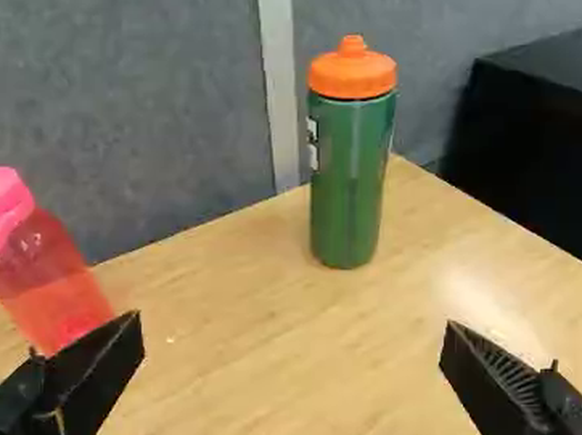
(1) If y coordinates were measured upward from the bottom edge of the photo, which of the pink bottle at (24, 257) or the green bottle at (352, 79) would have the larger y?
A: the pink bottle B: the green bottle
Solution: B
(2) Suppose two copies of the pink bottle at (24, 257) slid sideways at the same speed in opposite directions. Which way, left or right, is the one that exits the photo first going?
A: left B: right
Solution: A
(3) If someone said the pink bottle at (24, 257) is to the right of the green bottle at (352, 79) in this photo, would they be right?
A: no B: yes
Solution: A
